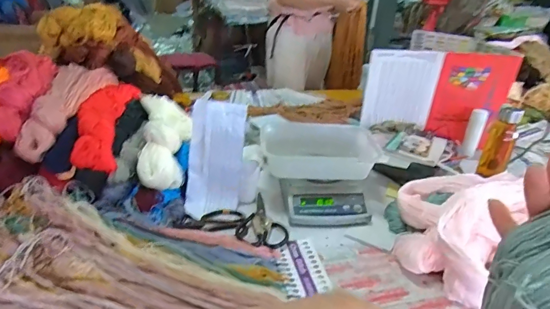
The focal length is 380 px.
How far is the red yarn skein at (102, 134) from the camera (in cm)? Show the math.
Edge pixels: (119, 83), (90, 169)
True size ≈ 20.2 cm
Size in pixels = √((119 − 90)² + (169 − 83)²) = 91 px
Depth = focal length × true size / size in pixels = 380 × 20.2 / 91 = 84.4 cm
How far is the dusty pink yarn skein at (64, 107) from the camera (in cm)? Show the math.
Edge pixels: (16, 155), (104, 67)
True size ≈ 27.4 cm
Size in pixels = √((104 − 16)² + (155 − 67)²) = 124 px
Depth = focal length × true size / size in pixels = 380 × 27.4 / 124 = 84.0 cm
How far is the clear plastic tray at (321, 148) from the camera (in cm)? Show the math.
Edge pixels: (260, 144), (383, 155)
True size ≈ 31.5 cm
Size in pixels = √((383 − 260)² + (155 − 144)²) = 123 px
Depth = focal length × true size / size in pixels = 380 × 31.5 / 123 = 97.3 cm
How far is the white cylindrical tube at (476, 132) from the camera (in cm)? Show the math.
Edge pixels: (482, 108), (465, 156)
True size ≈ 15.5 cm
Size in pixels = √((482 − 465)² + (156 − 108)²) = 51 px
Depth = focal length × true size / size in pixels = 380 × 15.5 / 51 = 115.5 cm
